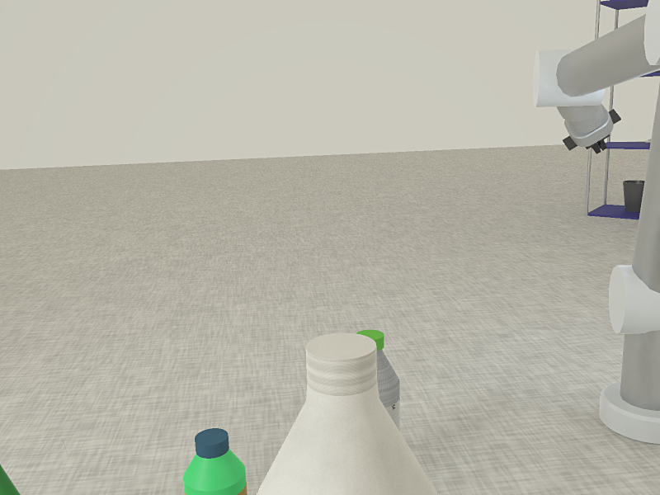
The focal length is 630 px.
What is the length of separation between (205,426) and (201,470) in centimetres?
27.9

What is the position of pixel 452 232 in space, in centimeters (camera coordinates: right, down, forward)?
(38.3, -4.8, 197.0)

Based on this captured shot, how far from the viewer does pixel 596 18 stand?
2010 mm

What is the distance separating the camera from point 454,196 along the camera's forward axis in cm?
266.8

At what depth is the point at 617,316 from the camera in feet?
2.509

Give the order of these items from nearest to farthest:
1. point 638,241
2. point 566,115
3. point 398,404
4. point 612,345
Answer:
point 398,404, point 638,241, point 566,115, point 612,345

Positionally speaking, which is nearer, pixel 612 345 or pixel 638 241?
pixel 638 241

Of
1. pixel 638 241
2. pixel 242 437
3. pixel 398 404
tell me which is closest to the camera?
pixel 398 404

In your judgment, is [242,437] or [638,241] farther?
[242,437]

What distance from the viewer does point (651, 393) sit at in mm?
757

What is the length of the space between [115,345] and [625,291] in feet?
2.746

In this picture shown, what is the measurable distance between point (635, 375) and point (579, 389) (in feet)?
0.460

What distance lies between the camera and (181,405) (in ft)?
2.925

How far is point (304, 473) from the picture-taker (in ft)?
0.844

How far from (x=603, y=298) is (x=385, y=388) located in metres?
0.818

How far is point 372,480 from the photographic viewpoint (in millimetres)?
253

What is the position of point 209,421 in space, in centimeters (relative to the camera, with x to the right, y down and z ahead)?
(-16.2, 23.3, 84.4)

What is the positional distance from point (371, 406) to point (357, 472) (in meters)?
0.027

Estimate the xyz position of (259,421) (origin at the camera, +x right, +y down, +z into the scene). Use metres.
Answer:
(-0.094, 0.232, 0.837)

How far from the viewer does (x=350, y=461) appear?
253mm

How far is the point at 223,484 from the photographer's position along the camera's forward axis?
55.5 centimetres
